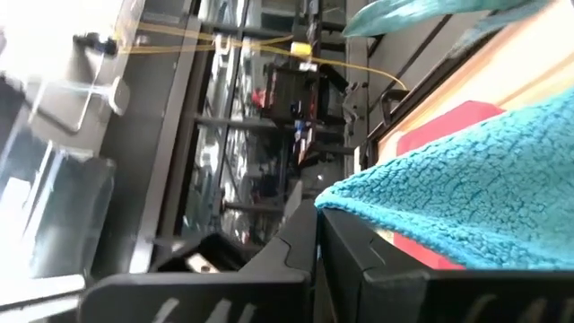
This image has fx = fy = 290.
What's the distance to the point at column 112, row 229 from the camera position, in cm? 308.9
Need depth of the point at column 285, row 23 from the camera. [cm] 382.8
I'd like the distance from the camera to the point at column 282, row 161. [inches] 142.3
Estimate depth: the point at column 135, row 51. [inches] 135.6
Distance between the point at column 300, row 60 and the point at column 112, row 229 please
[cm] 266.7
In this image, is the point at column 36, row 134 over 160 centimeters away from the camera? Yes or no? yes
